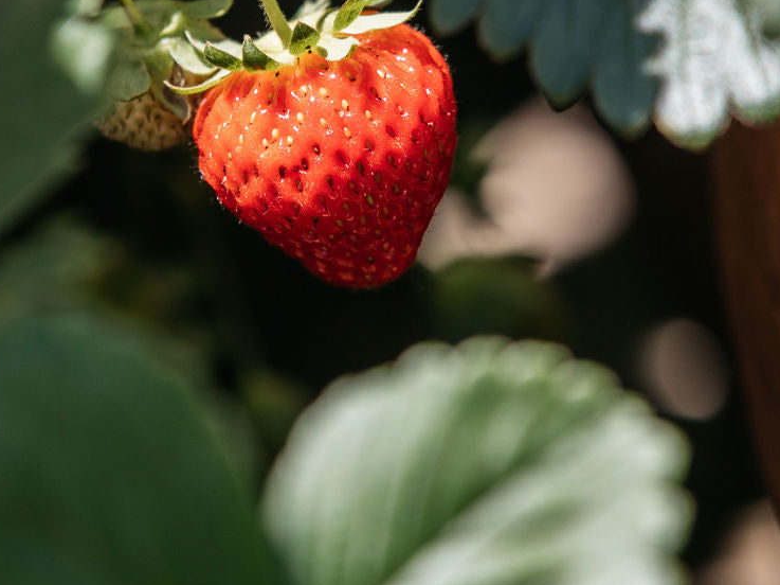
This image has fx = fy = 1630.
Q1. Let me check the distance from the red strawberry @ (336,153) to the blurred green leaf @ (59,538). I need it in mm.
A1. around 81 mm

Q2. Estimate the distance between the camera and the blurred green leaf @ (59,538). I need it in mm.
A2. around 137 mm

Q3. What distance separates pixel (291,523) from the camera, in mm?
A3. around 148 mm

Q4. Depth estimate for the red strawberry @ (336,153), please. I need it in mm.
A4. around 206 mm

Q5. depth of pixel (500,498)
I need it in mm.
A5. around 144 mm

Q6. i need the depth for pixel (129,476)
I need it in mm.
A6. around 139 mm

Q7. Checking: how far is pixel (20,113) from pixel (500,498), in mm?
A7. around 57 mm

